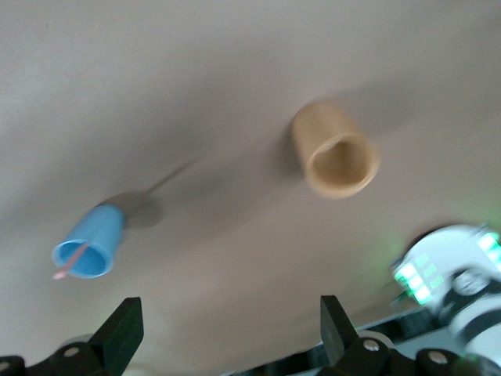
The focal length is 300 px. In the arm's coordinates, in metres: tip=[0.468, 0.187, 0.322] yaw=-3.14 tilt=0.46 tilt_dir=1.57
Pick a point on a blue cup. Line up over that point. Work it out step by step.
Blue cup: at (99, 229)
Spot straight below the gripper: (242, 108)
Gap right in the image ≈ -0.217 m
Gap up in the image ≈ -0.157 m
Image right, in the arm's axes = (cos(yaw), sin(yaw)) = (cos(-3.14), sin(-3.14)) = (-1.000, -0.002)
Image up, in the arm's axes = (-sin(yaw), cos(yaw)) = (0.002, -1.000)
Move = gap right × image right + gap up × image up = -0.217 × (-1.000, -0.002) + (-0.157) × (0.002, -1.000) = (0.217, 0.157) m
Goal = tip + move = (0.468, 0.187) + (0.217, 0.157) = (0.685, 0.344) m
Distance to move = √(0.217² + 0.157²) = 0.268 m
Already lined up (within 0.02 m)? 0.268 ≥ 0.02, so no
